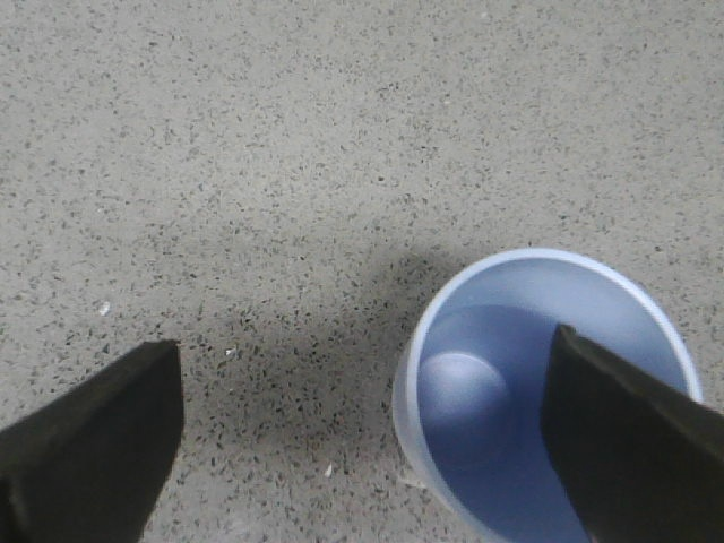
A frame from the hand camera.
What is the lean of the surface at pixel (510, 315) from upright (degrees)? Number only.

4

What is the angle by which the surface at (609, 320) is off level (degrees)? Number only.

85

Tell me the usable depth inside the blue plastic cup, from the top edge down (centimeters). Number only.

10

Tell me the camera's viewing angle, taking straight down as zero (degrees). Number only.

17

